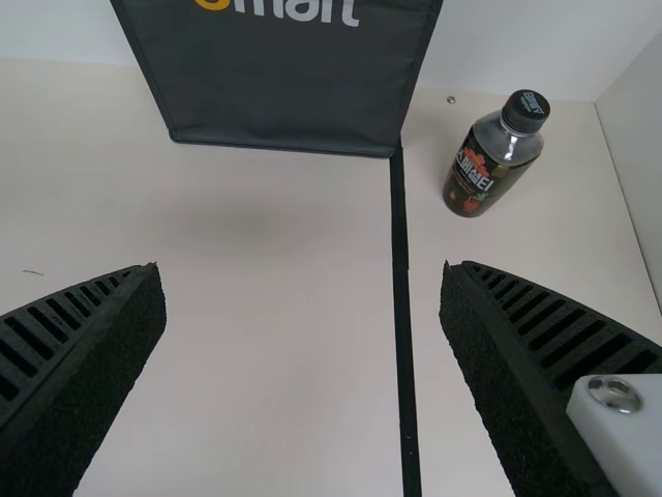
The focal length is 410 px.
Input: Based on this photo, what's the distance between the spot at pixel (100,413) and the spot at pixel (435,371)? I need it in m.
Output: About 0.391 m
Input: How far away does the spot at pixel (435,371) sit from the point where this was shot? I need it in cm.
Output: About 42.6 cm
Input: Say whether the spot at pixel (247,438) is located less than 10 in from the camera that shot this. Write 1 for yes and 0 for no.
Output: 0
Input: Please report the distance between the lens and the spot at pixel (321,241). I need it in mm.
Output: About 479 mm
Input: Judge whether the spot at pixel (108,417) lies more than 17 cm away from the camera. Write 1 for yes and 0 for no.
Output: 0
